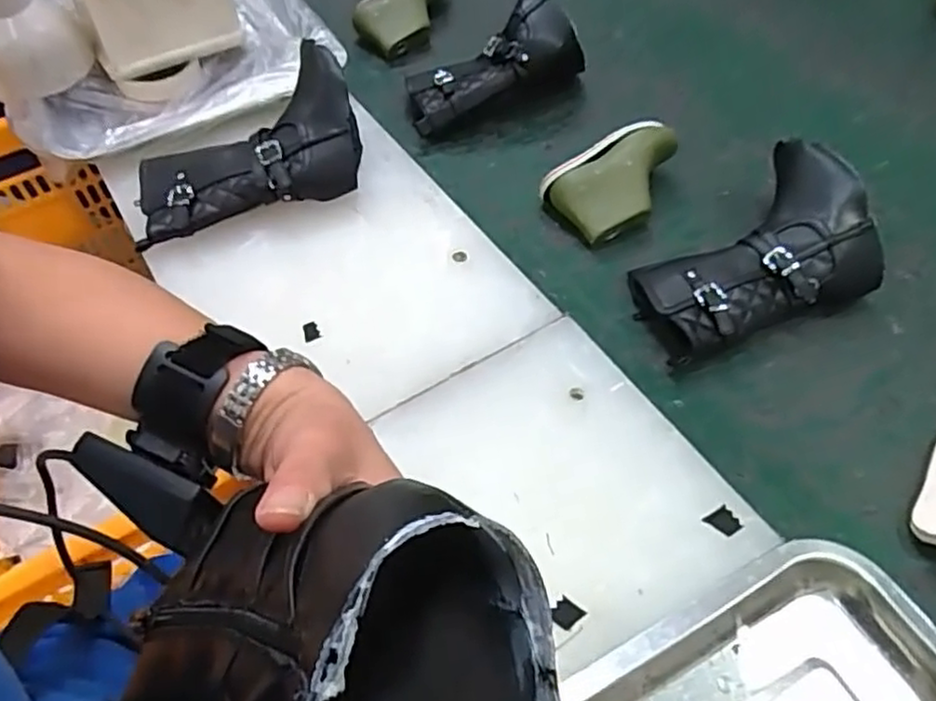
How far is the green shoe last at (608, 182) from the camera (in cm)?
62.2
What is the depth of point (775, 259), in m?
0.525
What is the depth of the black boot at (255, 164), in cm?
57.8
